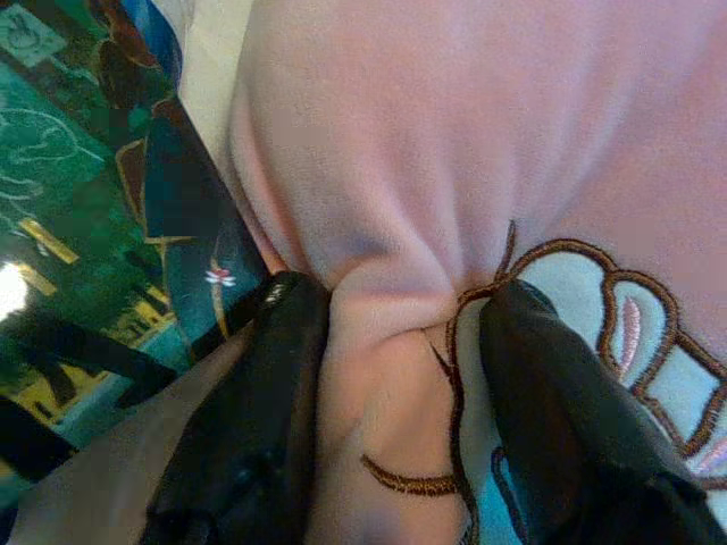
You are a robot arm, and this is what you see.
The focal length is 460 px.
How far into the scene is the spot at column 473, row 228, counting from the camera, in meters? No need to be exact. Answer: 0.09 m
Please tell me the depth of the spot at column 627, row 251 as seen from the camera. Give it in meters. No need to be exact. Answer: 0.10 m
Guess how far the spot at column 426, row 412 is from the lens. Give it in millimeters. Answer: 84 mm
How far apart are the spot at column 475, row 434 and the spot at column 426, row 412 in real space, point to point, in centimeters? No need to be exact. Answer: 1 cm
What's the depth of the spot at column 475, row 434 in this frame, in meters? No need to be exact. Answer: 0.09 m
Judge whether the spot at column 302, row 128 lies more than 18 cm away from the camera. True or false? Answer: false
